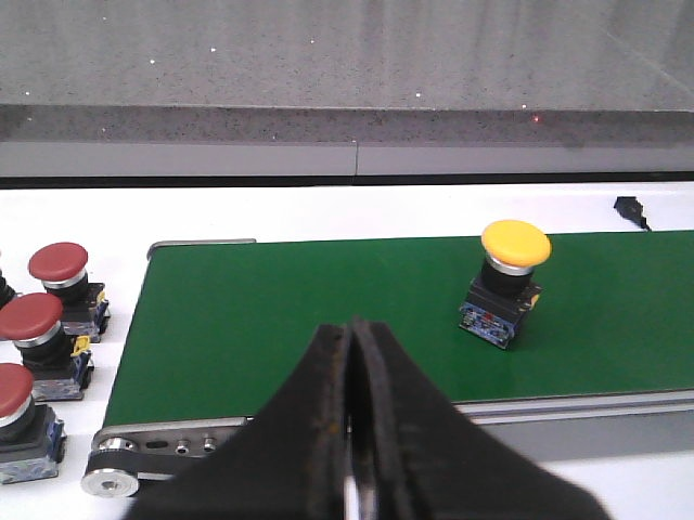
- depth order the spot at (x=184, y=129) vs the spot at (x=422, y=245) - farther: the spot at (x=184, y=129)
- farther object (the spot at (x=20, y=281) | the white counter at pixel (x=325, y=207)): the white counter at pixel (x=325, y=207)
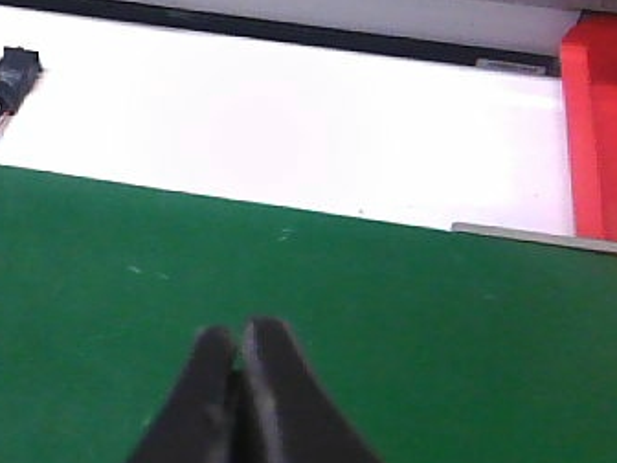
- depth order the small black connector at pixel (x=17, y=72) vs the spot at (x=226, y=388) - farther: the small black connector at pixel (x=17, y=72)
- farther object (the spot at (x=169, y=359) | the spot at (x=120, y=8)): the spot at (x=120, y=8)
